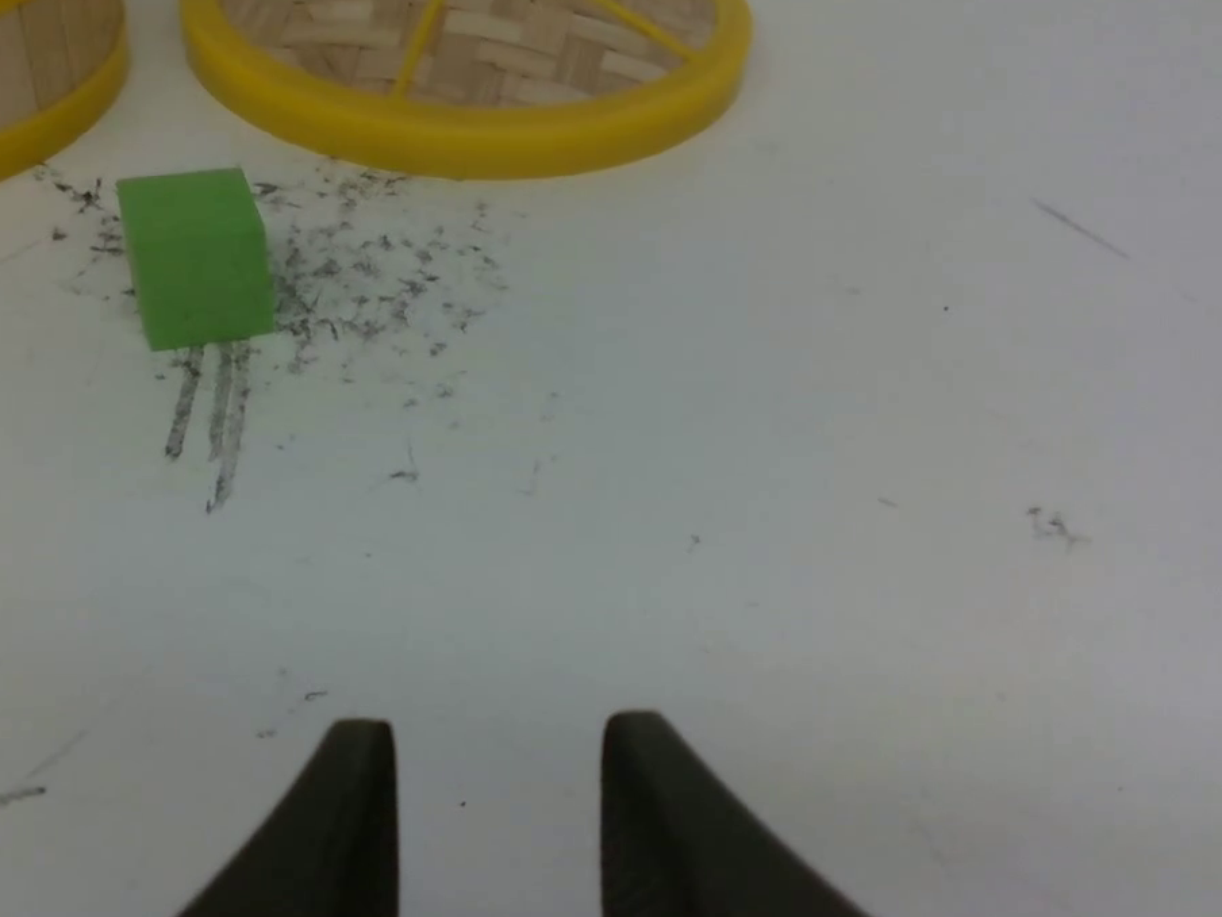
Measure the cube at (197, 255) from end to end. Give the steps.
Actual span ≈ 4.6 cm
Edge pixels: (185, 173), (210, 342)
Span in the image = √((210 − 185)² + (342 − 173)²) = 171 px
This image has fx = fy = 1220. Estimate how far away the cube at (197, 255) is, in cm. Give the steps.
Depth = focal length × actual span / span in the image = 1220 × 4.6 / 171 = 32.8 cm
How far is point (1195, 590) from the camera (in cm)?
29.3
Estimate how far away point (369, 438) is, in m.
0.319
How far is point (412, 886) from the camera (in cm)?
22.9
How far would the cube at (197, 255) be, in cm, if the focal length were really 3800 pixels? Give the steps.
Depth = focal length × actual span / span in the image = 3800 × 4.6 / 171 = 102.2 cm
